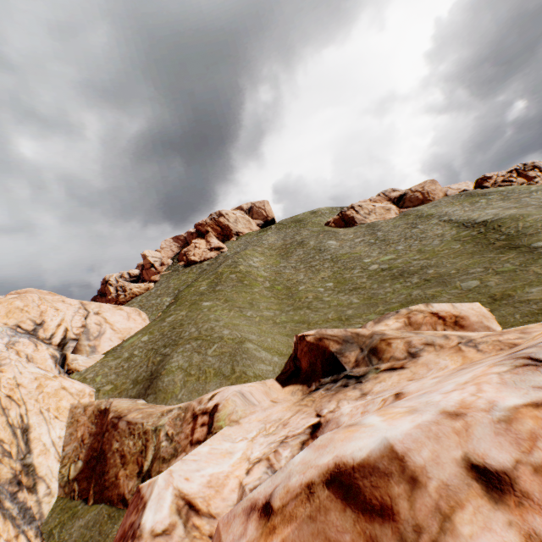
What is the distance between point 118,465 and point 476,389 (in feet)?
47.0

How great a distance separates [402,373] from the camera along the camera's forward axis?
951 centimetres

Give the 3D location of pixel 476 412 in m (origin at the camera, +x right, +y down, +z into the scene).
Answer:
(2.19, 1.51, 2.89)

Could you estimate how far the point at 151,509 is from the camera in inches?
239

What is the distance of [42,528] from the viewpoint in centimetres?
1150

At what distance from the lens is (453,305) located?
14.9 metres

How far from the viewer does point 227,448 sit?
844 centimetres

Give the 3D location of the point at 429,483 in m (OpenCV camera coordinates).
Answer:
(1.47, 1.97, 2.50)

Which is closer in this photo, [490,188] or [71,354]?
[71,354]

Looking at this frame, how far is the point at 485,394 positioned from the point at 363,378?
7.93 m

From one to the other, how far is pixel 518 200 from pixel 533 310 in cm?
2994

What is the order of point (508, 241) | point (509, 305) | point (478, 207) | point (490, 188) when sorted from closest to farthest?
1. point (509, 305)
2. point (508, 241)
3. point (478, 207)
4. point (490, 188)

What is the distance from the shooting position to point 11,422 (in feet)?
42.3

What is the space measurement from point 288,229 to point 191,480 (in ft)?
232

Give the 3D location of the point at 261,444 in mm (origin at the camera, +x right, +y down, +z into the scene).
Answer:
(-308, 5482, 8578)

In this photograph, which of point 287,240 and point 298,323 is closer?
point 298,323

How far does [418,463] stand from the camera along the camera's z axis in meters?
2.61

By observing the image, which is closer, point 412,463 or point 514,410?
point 412,463

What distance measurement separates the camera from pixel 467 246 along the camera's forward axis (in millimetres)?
27062

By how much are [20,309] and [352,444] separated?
27.4m

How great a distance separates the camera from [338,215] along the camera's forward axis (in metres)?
65.9

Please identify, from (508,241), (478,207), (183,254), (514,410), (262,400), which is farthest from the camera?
(183,254)

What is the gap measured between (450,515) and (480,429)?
840 millimetres
